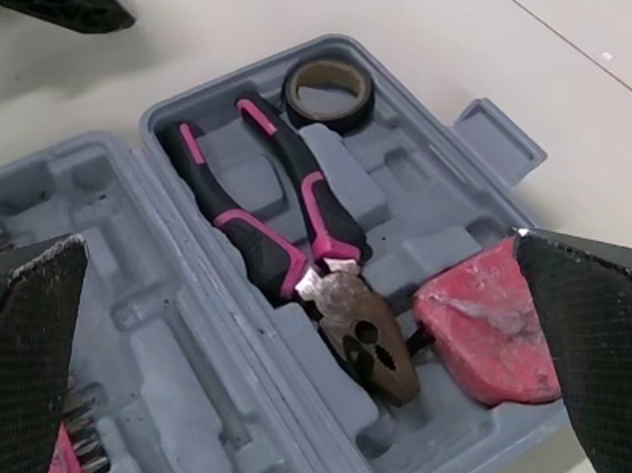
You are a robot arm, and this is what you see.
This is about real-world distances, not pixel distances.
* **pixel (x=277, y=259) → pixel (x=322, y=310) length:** 26 millimetres
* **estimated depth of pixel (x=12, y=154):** 285 millimetres
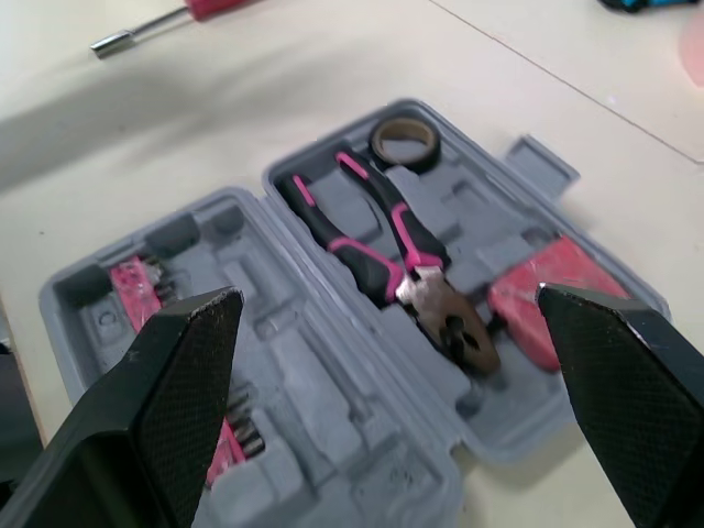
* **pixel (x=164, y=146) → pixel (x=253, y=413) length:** 201 millimetres
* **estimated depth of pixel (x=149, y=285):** 221 millimetres
